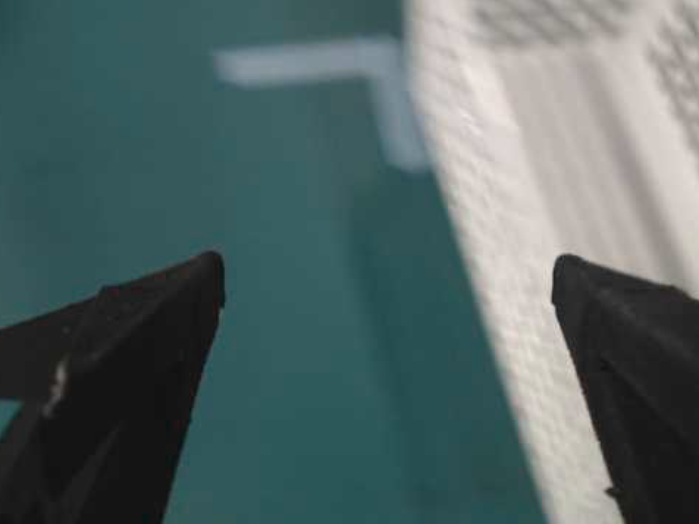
- The basket wall seen at (569,173) is less than 1000 millimeters from camera, true? (Y/N)
- Y
- Am I right that the spot at pixel (602,60) is closer to the camera than the spot at pixel (8,284), or not? (Y/N)
- N
- what's the real distance the spot at pixel (223,366) to the basket wall seen at (569,173)
- roughly 178 millimeters
